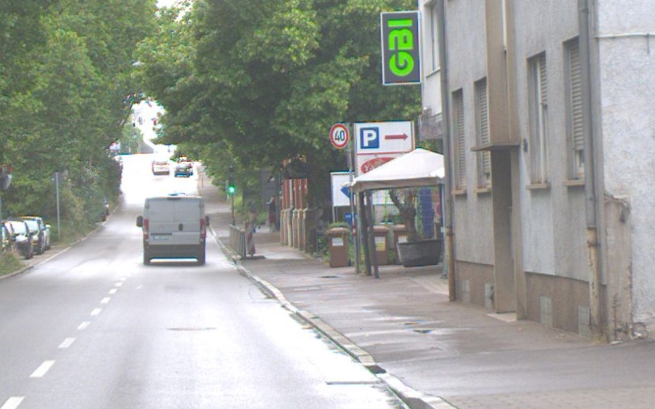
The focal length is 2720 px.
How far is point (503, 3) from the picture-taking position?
38.7 meters

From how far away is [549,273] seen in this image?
34662mm

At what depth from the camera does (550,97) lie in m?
33.8

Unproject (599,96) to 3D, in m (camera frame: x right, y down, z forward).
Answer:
(3.03, -1.19, 30.40)

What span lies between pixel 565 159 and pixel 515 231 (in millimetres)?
4665

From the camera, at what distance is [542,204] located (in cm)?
3464

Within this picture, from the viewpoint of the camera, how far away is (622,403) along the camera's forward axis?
19415mm

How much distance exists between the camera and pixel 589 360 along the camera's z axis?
2526 cm

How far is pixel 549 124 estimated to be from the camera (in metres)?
34.0

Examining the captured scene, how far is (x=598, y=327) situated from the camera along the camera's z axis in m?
30.4

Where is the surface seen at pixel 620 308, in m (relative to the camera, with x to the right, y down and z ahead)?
(3.03, 1.07, 28.27)

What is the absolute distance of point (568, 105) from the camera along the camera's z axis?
32922 mm

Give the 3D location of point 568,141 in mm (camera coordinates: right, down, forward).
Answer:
(2900, -758, 32964)
